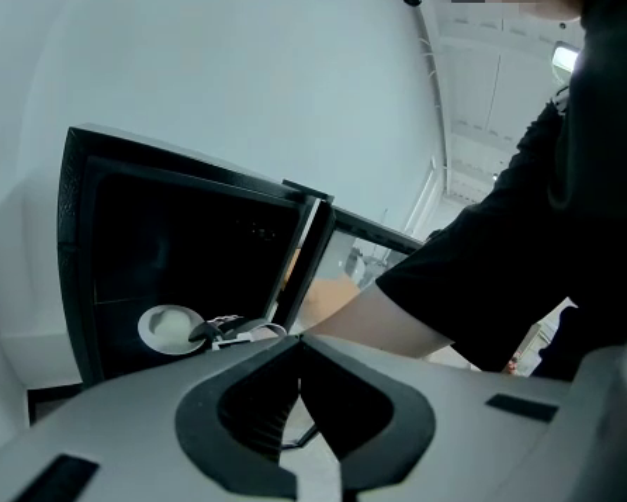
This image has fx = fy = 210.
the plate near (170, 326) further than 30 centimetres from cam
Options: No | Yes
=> Yes
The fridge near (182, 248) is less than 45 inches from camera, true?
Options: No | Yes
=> Yes
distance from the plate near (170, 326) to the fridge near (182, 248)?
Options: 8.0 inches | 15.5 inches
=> 8.0 inches
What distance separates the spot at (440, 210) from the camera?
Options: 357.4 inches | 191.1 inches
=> 191.1 inches
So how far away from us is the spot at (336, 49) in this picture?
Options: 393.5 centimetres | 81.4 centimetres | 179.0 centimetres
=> 81.4 centimetres
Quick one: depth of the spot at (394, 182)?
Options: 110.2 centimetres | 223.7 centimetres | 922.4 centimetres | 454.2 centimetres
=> 223.7 centimetres
